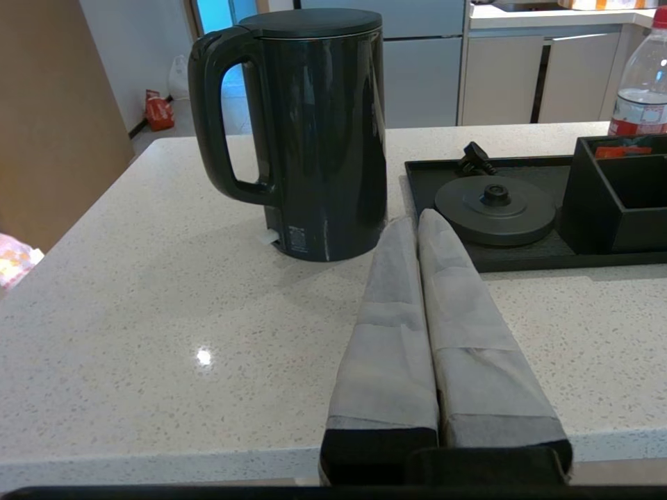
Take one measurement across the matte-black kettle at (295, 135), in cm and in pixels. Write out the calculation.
Physical size ≈ 17.3 cm
Edges: (198, 138), (384, 133)
Apparent size = √((384 - 198)² + (138 - 133)²) = 186 px
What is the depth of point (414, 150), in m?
0.71
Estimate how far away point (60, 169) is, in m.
2.07
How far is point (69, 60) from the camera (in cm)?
223.1
